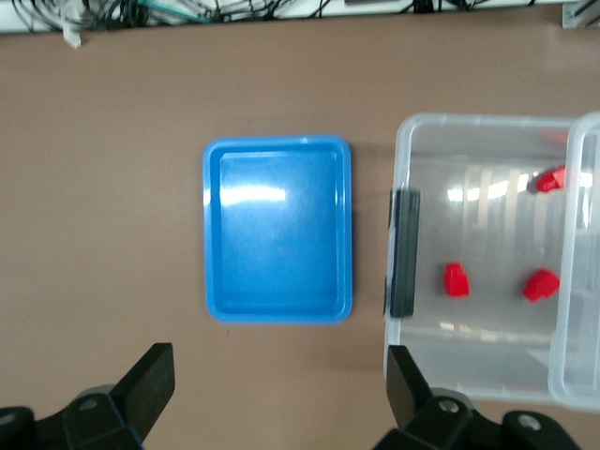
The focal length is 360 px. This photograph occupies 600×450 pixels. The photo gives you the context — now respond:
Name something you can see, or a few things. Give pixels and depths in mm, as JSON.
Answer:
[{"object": "red block", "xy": [457, 280], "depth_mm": 621}]

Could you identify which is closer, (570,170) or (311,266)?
(570,170)

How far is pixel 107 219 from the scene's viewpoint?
0.691 meters

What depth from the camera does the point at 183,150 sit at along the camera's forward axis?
2.220 feet

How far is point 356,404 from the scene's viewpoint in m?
0.673

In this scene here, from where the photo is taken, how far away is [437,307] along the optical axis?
66.2 centimetres

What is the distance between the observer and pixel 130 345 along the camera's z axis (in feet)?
2.289

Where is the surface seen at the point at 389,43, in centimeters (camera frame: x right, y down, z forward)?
(15.5, -33.1, 64.5)

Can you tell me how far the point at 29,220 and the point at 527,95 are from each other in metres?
0.954

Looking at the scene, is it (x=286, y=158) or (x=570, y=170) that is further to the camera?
(x=286, y=158)

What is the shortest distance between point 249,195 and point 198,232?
0.395ft

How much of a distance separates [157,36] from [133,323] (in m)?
0.546

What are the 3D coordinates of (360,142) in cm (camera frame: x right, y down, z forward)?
(10.4, -15.5, 65.5)

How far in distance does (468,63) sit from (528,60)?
102 millimetres

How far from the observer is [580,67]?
624mm

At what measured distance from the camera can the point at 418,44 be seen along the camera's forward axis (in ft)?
2.105

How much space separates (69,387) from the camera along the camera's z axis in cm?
70.9
